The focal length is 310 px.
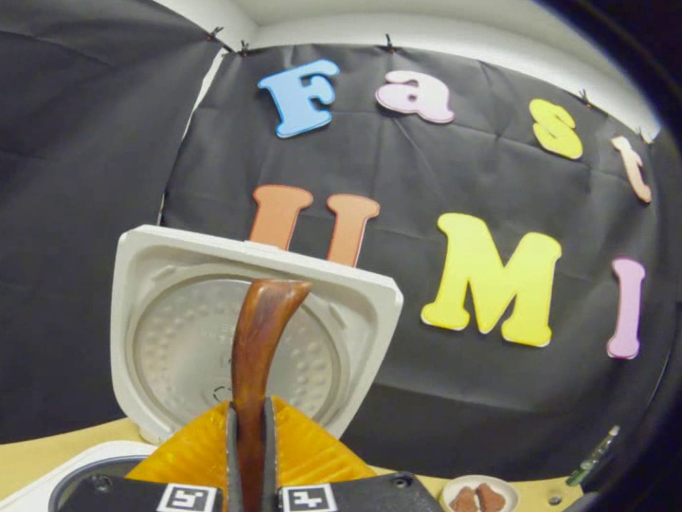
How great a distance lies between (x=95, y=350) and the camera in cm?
52.4

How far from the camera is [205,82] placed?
770 millimetres

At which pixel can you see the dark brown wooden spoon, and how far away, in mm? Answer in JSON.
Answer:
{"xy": [259, 353], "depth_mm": 116}

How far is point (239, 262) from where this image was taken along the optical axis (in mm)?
194

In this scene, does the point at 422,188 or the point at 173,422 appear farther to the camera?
the point at 422,188

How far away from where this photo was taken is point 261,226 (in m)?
0.697

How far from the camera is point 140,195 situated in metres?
0.625

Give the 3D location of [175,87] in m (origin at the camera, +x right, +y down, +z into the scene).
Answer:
(-0.425, -0.585, 0.669)

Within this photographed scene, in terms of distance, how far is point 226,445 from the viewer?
8.6cm

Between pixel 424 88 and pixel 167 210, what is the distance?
83.5cm

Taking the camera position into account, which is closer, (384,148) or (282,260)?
(282,260)

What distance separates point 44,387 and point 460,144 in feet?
4.129

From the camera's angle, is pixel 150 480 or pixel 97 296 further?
pixel 97 296

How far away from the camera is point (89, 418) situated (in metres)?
0.483

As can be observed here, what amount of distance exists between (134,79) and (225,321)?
837 mm

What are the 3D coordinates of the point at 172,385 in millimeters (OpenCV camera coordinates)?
(-124, 115, 188)

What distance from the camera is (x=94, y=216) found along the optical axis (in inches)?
20.61

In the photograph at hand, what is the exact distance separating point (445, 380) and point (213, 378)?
0.553 m
